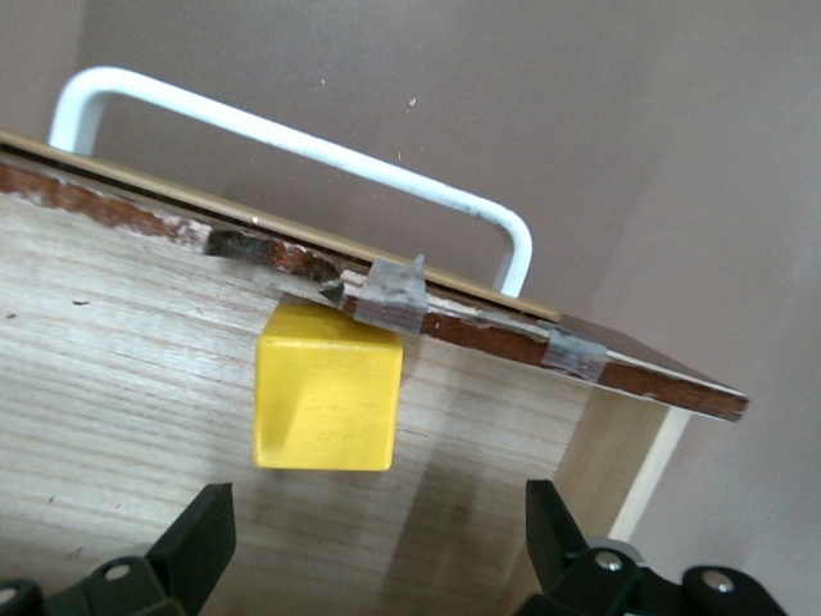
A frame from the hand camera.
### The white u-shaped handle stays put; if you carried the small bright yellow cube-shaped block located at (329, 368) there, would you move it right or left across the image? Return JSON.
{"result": "left"}

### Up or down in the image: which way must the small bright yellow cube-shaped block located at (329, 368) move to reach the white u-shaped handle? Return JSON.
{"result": "up"}

